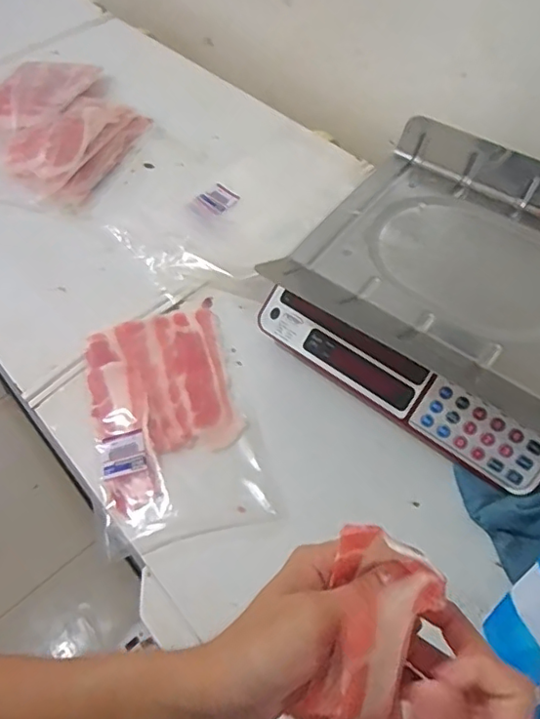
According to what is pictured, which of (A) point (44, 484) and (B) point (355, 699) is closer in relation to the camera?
(B) point (355, 699)

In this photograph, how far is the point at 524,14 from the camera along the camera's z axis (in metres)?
0.67

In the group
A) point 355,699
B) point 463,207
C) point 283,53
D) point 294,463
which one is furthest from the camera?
point 283,53

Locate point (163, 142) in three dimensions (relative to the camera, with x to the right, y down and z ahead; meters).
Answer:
(-0.192, -0.393, 0.958)

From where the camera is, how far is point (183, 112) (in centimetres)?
102.0

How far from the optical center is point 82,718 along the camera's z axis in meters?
0.35

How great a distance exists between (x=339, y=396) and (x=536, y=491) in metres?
0.23

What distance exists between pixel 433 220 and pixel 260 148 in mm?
374

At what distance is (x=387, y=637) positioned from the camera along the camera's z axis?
329 millimetres

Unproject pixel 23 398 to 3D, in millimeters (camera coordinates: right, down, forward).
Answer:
(-316, 49, 692)

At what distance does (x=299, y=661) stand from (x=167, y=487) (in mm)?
308

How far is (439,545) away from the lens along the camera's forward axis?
605 millimetres

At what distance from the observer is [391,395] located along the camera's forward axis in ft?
2.13

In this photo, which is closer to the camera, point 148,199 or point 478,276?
point 478,276

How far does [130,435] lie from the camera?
2.116ft

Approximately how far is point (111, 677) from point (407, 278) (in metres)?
0.49

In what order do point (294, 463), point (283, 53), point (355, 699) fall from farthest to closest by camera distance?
point (283, 53) > point (294, 463) > point (355, 699)

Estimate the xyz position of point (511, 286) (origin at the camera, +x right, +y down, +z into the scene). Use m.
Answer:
(0.269, -0.085, 0.653)

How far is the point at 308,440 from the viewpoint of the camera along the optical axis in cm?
67.1

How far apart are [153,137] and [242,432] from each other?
0.60 meters

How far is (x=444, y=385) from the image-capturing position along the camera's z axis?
24.64 inches

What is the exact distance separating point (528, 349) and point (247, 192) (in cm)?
51.7

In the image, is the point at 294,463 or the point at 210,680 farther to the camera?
the point at 294,463
